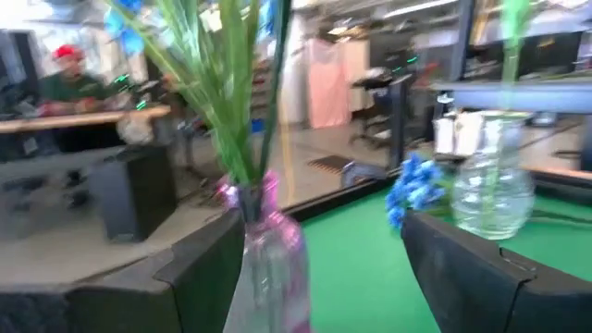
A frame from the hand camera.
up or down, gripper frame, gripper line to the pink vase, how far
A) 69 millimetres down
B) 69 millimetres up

A

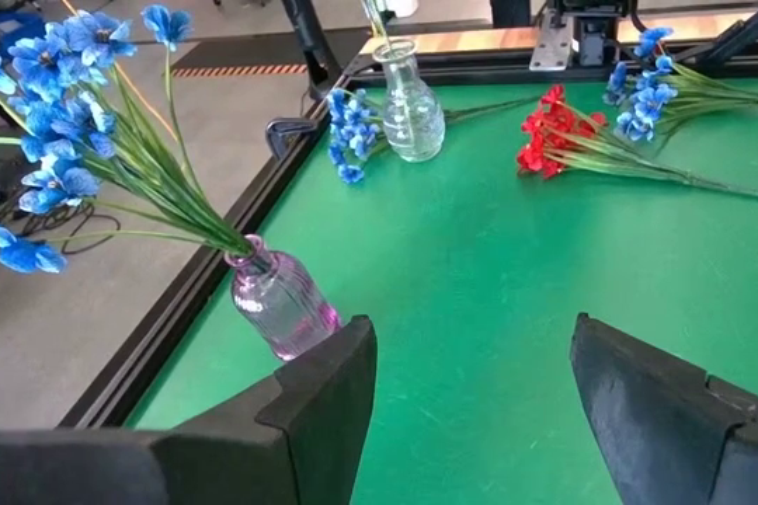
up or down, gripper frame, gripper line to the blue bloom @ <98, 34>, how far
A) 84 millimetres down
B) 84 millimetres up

B

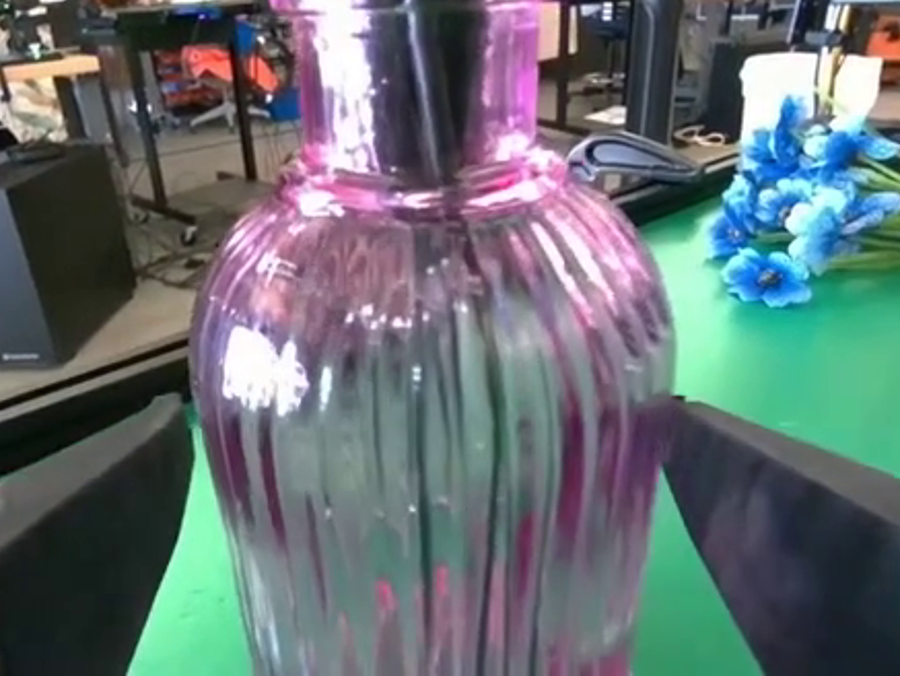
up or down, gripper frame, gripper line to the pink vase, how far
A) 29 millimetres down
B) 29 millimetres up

B

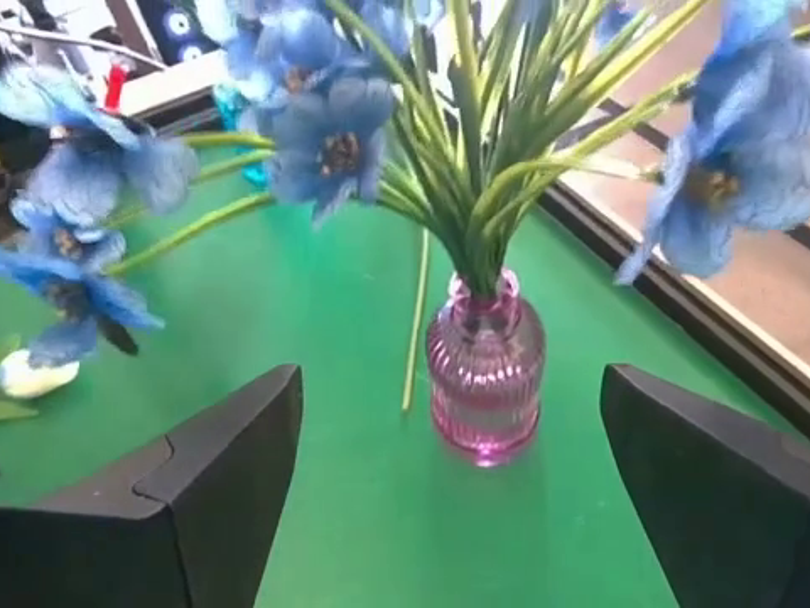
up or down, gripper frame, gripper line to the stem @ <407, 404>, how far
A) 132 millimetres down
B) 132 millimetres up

A

